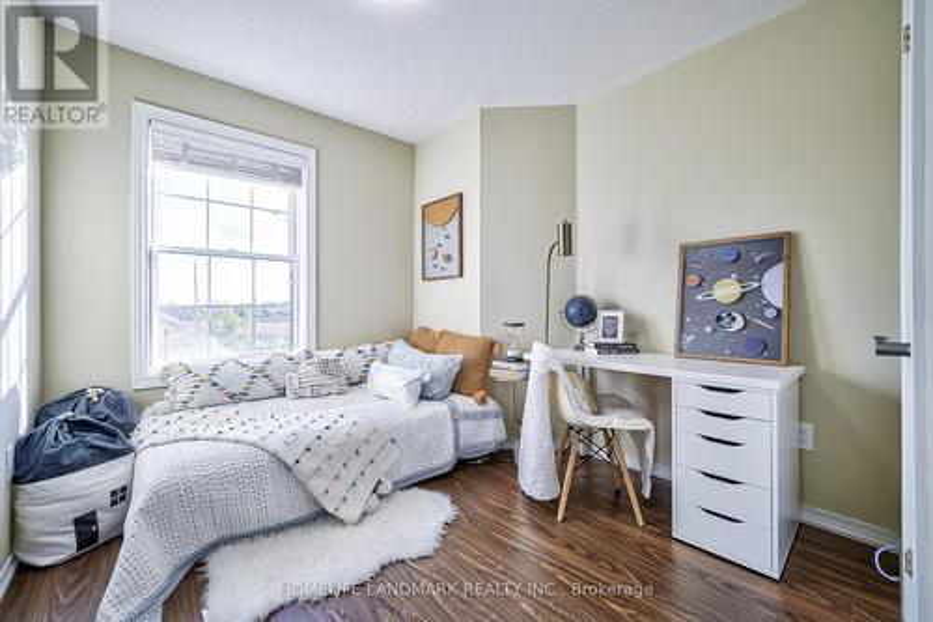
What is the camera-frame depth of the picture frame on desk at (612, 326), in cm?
267.4
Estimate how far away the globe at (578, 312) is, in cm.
260.4
